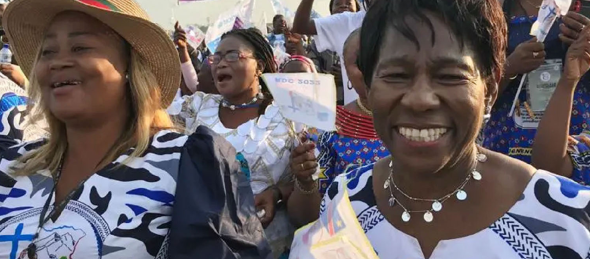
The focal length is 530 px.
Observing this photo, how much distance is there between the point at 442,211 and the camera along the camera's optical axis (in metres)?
1.51

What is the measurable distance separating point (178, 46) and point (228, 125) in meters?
2.06

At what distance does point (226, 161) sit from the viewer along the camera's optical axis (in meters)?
2.00

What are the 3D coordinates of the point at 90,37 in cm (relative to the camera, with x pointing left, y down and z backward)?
(79, -35, -204)

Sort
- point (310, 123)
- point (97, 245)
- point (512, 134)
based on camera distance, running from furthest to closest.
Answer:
point (512, 134) → point (310, 123) → point (97, 245)

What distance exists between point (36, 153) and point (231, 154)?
796 mm

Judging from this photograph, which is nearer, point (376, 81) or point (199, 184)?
point (376, 81)

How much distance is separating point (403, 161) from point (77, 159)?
136 cm

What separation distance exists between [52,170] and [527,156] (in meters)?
2.13

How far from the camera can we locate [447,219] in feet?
4.87

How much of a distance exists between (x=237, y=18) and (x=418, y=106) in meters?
5.92

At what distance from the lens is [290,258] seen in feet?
4.16

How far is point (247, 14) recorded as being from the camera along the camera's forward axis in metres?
7.40

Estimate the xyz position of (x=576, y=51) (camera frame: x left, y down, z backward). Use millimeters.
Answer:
(-1141, -317, -2101)

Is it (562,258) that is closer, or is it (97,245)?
(562,258)

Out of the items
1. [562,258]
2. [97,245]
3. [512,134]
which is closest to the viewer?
[562,258]

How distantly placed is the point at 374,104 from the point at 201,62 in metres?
7.18

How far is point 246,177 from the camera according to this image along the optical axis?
207 centimetres

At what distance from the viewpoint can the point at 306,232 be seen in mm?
1241

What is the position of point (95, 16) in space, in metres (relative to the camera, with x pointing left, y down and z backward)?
(0.76, -0.43, -2.03)

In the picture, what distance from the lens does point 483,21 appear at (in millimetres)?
1371

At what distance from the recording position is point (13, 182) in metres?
2.07

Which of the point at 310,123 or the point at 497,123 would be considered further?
the point at 497,123
